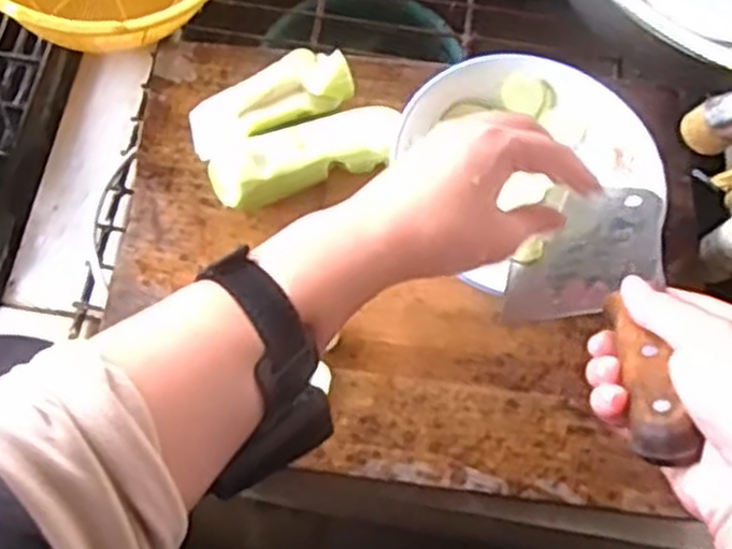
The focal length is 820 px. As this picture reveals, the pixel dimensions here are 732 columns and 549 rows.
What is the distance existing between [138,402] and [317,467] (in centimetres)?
24.2

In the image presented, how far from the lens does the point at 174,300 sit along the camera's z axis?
1.220 feet

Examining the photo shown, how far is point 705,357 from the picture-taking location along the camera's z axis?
0.37 meters

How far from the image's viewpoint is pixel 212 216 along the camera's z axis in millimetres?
583

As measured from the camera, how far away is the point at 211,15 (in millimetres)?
795

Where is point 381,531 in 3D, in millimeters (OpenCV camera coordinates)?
(7, 239, 850)

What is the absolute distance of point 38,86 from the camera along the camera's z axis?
61.3 cm

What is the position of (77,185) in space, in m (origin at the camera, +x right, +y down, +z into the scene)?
(-0.226, -0.069, 0.616)

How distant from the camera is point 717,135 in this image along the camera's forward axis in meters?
0.37

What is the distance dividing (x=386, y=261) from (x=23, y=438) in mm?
182

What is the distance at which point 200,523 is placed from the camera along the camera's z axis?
2.605 ft

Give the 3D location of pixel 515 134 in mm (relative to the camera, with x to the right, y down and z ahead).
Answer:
(73, -72, 425)

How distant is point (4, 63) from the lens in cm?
63.4

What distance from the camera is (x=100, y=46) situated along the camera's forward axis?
588mm
